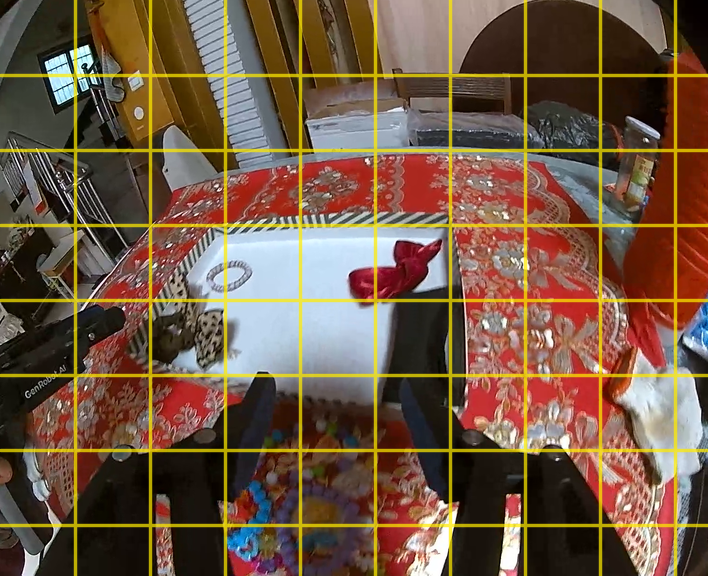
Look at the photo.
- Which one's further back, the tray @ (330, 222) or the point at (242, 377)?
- Out of the tray @ (330, 222) and the point at (242, 377), the one further from the camera is the tray @ (330, 222).
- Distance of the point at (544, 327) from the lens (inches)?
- Seen from the camera, the point at (544, 327) lies at a depth of 9.3 inches.
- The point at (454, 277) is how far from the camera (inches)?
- The distance between the lens and the point at (454, 277) is 10.7 inches.
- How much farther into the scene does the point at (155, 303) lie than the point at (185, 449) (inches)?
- Measured from the camera, the point at (155, 303) sits behind the point at (185, 449) by 9.0 inches.
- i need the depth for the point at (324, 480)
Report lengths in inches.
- Looking through the camera, the point at (324, 480) is about 7.0 inches away.
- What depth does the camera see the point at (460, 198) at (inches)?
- The scene depth at the point at (460, 198) is 16.3 inches.
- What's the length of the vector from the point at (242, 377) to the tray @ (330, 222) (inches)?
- The actual distance between the point at (242, 377) and the tray @ (330, 222) is close to 8.3 inches.
